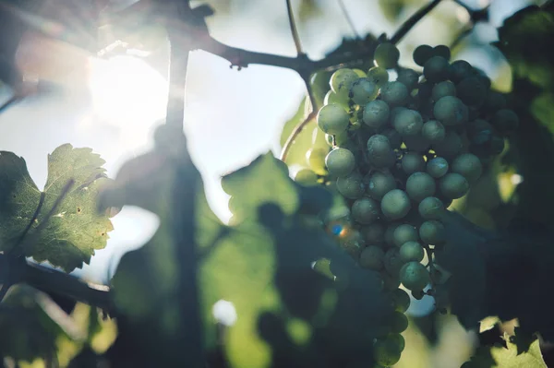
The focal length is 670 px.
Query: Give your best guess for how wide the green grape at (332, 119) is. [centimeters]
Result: 1.4 centimetres
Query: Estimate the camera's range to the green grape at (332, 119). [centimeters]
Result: 29.2 centimetres
